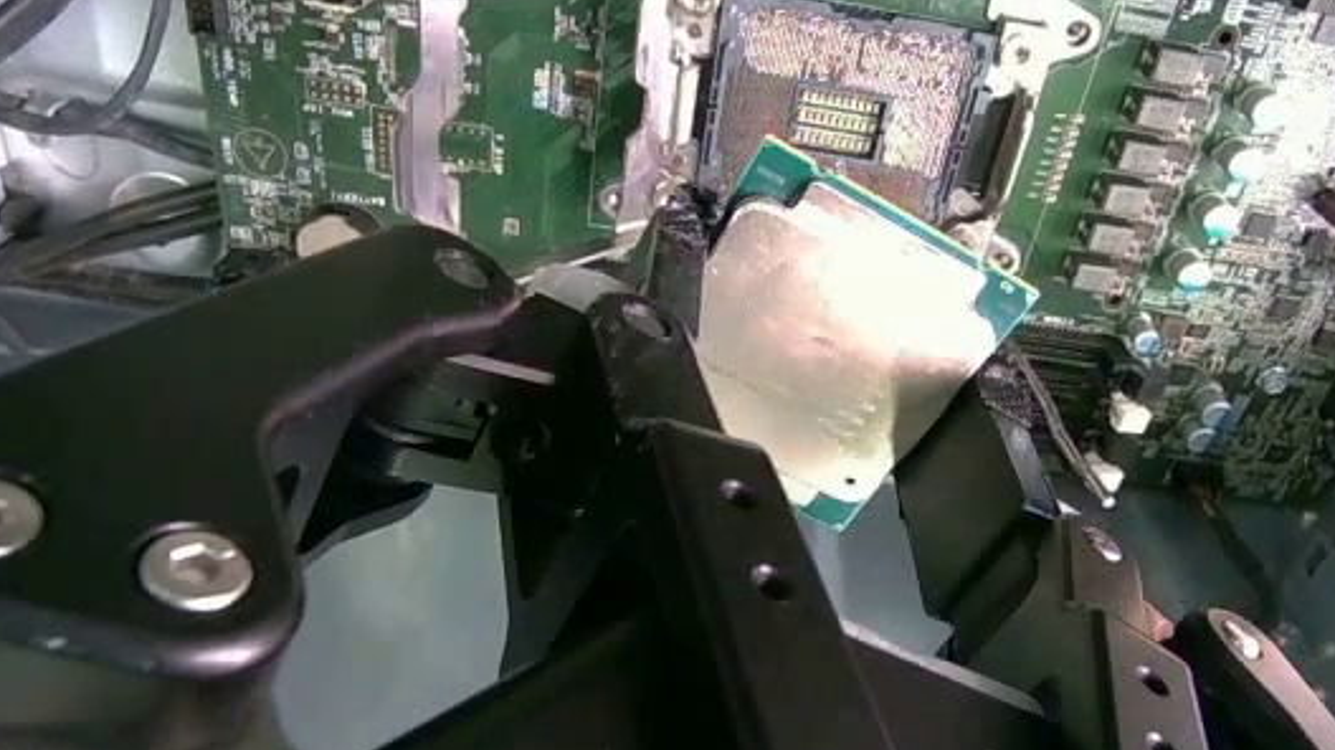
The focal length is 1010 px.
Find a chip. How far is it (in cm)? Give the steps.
Pixel: (847, 350)
Edge pixels: (704, 267), (941, 409)
Span in the image = √((941 − 704)² + (409 − 267)²) = 276 px
Real span ≈ 4.1 cm
Depth = focal length × real span / span in the image = 1010 × 4.1 / 276 = 15.0 cm
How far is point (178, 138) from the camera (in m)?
0.249
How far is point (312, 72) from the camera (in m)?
0.222
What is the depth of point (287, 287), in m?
0.091
